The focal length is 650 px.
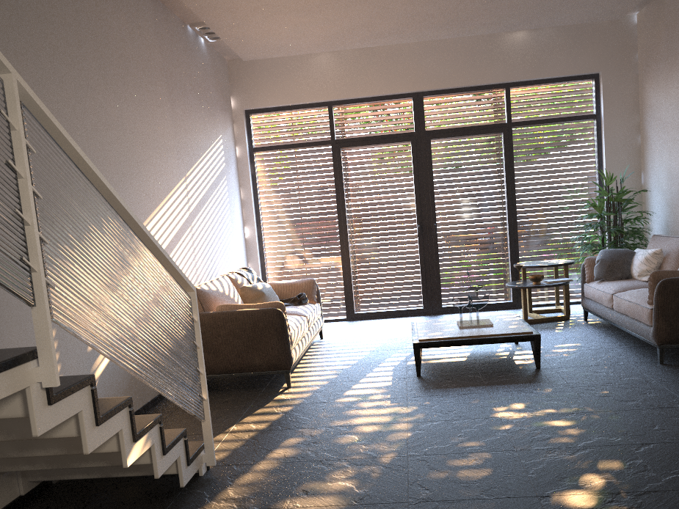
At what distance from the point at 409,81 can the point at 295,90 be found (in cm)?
148

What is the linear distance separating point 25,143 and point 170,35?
4.83 m

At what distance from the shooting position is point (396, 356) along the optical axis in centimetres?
628

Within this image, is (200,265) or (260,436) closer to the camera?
(260,436)

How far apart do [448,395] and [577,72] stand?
17.2 ft

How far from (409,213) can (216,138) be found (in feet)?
8.77

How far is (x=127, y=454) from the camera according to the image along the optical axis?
2.70 metres

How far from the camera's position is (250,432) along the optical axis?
4.29 meters

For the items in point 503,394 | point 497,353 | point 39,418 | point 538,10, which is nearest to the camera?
point 39,418

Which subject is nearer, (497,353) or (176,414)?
(176,414)

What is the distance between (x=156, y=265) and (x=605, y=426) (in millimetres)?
2729

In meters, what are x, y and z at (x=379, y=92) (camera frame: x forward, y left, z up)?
(8.47, -0.52, 2.06)

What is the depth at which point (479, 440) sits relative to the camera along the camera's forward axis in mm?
3747

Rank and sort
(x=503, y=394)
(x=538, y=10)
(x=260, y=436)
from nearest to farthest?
(x=260, y=436), (x=503, y=394), (x=538, y=10)

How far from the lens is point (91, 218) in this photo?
2.49 m

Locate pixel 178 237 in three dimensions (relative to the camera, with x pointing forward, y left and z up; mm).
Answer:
(6186, 1516, 152)

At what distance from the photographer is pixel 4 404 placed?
214 cm

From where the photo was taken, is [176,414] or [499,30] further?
[499,30]

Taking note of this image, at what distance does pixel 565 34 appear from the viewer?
8207mm

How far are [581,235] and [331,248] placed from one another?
10.5 ft

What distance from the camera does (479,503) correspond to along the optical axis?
2.92m

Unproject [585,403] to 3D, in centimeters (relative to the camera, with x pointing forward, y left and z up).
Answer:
(428, -165, -100)

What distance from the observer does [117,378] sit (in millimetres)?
4639
